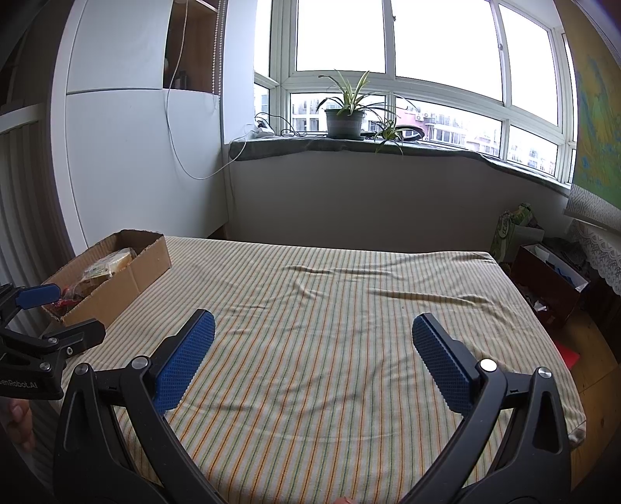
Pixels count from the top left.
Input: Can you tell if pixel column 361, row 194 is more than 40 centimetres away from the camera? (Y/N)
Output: Y
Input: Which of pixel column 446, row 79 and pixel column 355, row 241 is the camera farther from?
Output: pixel column 446, row 79
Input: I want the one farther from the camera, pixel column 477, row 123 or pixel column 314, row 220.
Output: pixel column 477, row 123
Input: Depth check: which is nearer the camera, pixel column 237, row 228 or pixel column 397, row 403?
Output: pixel column 397, row 403
